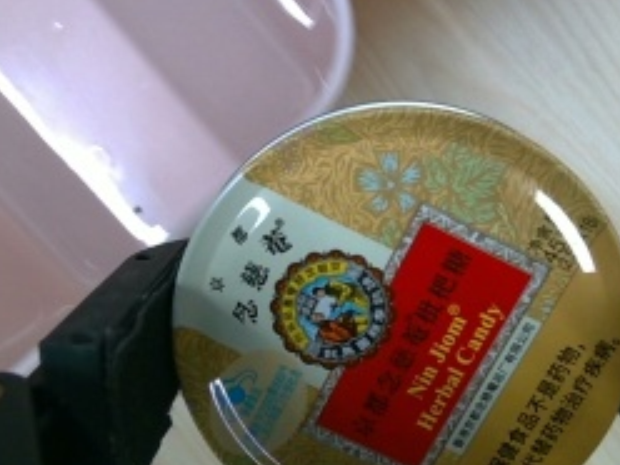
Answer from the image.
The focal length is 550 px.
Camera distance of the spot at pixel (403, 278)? 7.0cm
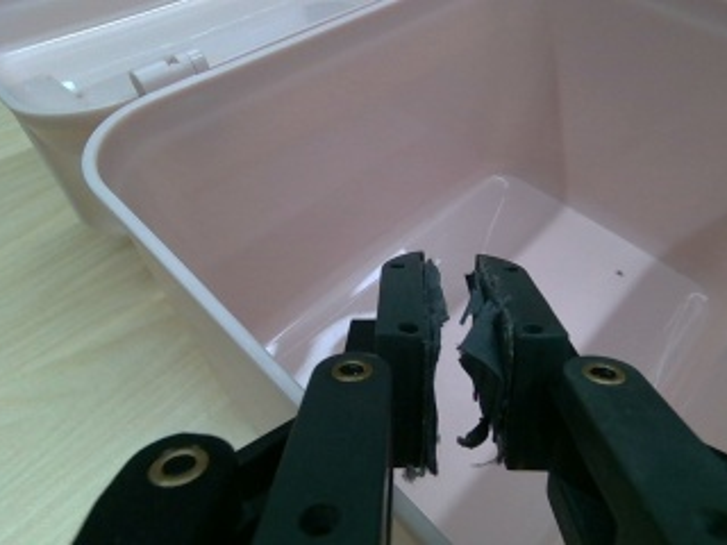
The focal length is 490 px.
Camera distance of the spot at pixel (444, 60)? 20.9cm
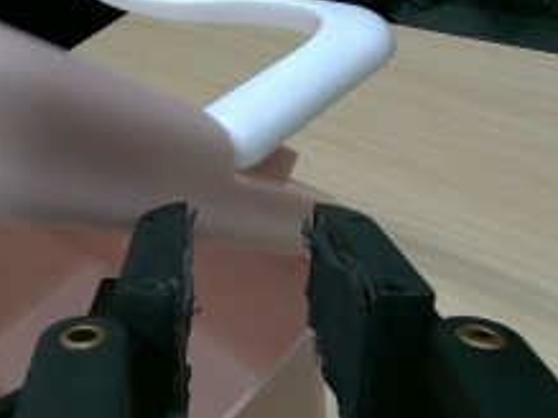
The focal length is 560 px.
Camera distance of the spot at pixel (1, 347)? 33.1cm
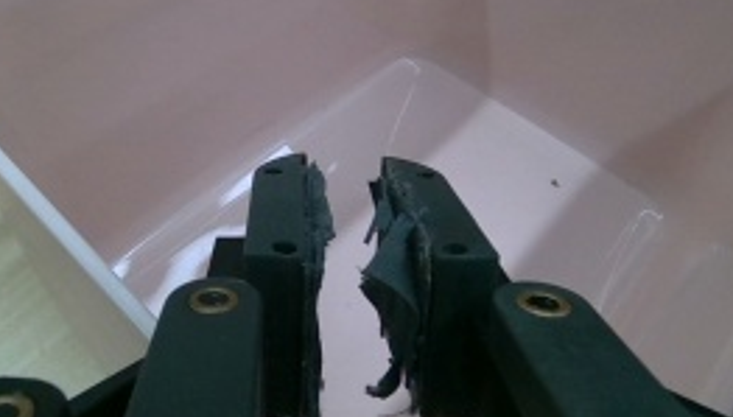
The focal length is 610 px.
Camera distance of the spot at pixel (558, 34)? 25.7cm
